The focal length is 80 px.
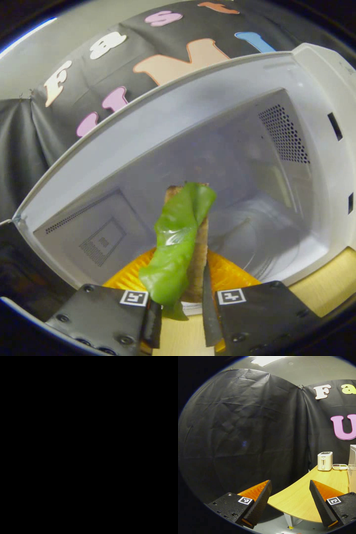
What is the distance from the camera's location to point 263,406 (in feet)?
1.746

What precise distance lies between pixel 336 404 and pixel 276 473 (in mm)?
994

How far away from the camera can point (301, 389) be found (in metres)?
0.917

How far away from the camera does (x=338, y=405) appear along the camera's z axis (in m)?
0.476

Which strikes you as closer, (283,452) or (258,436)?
(258,436)

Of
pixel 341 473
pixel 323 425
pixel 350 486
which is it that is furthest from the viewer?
pixel 323 425

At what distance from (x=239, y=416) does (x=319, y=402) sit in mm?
923

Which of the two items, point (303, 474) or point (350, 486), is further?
point (303, 474)

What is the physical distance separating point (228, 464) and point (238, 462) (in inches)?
2.44

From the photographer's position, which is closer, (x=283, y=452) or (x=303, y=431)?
(x=283, y=452)

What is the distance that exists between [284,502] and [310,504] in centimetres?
10.7

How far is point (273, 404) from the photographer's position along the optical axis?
0.582 m

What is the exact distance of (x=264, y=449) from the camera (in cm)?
51.7

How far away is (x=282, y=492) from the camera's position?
1.056 ft

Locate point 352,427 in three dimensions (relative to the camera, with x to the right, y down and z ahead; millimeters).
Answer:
(764, -206, 388)

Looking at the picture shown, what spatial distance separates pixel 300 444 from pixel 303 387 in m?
1.117

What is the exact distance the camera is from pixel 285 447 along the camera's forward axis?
1.990ft

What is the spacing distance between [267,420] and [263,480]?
18.54 inches

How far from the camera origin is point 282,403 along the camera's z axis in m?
0.634

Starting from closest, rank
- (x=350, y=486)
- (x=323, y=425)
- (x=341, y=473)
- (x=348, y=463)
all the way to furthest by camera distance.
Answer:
1. (x=350, y=486)
2. (x=341, y=473)
3. (x=348, y=463)
4. (x=323, y=425)

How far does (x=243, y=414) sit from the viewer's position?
0.454 metres

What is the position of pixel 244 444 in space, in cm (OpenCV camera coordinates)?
(-13.2, -0.6, 45.2)

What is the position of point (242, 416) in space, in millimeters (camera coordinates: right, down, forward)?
(-161, -192, 453)
